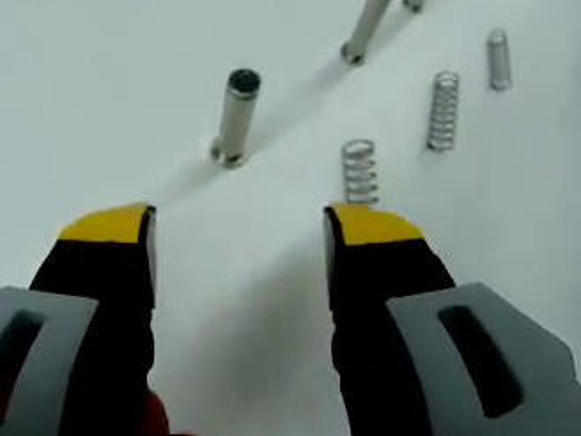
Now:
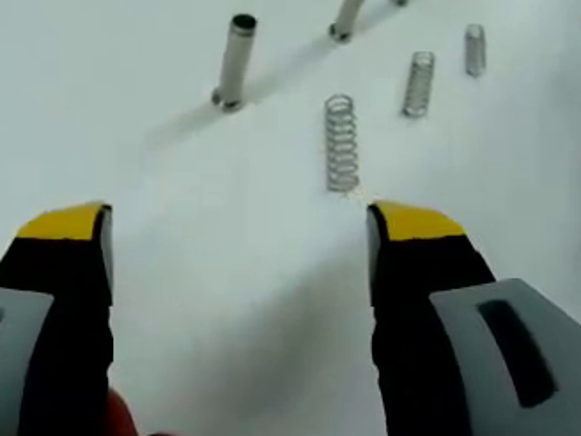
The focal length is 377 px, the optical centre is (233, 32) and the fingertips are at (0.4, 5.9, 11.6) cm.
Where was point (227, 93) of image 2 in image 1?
[228, 147]
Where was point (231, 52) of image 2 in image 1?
[230, 110]
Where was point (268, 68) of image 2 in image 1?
[275, 104]
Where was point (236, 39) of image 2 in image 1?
[236, 102]
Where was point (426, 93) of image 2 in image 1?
[451, 121]
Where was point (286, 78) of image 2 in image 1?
[295, 115]
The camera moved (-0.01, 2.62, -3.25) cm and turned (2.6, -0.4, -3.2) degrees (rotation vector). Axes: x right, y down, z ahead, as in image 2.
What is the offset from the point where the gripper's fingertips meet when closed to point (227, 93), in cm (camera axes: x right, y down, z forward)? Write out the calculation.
Match in image 1: (228, 147)
Lens distortion: small
Corrected for the turn = (228, 147) rotated by (-2.6, 0.4, 3.2) degrees = (224, 166)
Shift in y = 166 - 93 = 73 px
Pixels from centre = 166 - 32 = 134 px
Depth = (focal length · move down - pixels from centre · move ahead) / shift = (377 · 2.62 - 134 · (-3.25)) / 73 = (987.74 - (-435.5)) / 73 = 1423.24 / 73 = 19.5 cm
Right of the camera = (x - centre x) · depth / focal length = (227 - 233) · 19.5 / 377 = -0.3 cm
Down from the camera = (y - centre y) · depth / focal length = (93 - 32) · 19.5 / 377 = 3.2 cm
Offset = (right, down, depth) - fingertips = (-0.3, 3.2, 19.5) - (0.4, 5.9, 11.6) = (-0.7, -2.7, 7.9) cm
If I closed now, would that point be between the fingertips? no
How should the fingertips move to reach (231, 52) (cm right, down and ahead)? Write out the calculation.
Match in image 1: (230, 110)
Lens distortion: small
Corrected for the turn = (230, 110) rotated by (-2.6, 0.4, 3.2) degrees = (228, 128)
Shift in y = 128 - 52 = 76 px
Pixels from centre = 128 - 32 = 96 px
Depth = (focal length · move down - pixels from centre · move ahead) / shift = (377 · 2.62 - 96 · (-3.25)) / 76 = (987.74 - (-312)) / 76 = 1299.74 / 76 = 17.1 cm
Right of the camera = (x - centre x) · depth / focal length = (231 - 233) · 17.1 / 377 = -0.1 cm
Down from the camera = (y - centre y) · depth / focal length = (52 - 32) · 17.1 / 377 = 0.9 cm
Offset = (right, down, depth) - fingertips = (-0.1, 0.9, 17.1) - (0.4, 5.9, 11.6) = (-0.5, -5.0, 5.5) cm
If I closed now, would that point be between the fingertips? no
